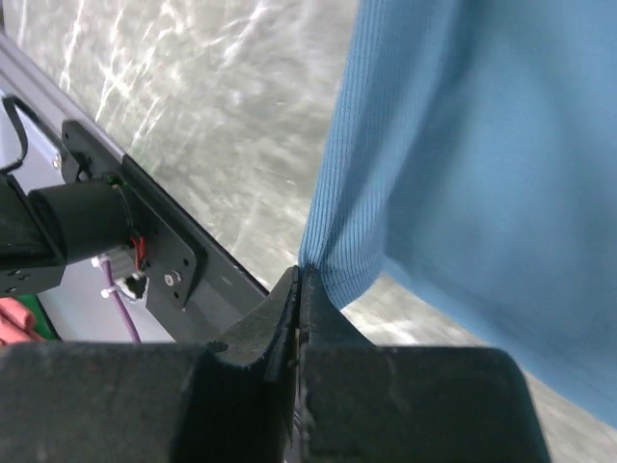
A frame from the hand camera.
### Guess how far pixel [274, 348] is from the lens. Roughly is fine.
Somewhere near 7 cm.

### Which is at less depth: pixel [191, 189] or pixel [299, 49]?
Should be pixel [299, 49].

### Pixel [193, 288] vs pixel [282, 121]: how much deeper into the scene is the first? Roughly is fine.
Roughly 9 cm.

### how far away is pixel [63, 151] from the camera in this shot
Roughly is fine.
It's about 36 cm away.

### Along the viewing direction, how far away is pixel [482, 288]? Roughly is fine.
It's 17 cm away.

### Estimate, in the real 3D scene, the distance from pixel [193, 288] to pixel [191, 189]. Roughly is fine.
8 cm or so.

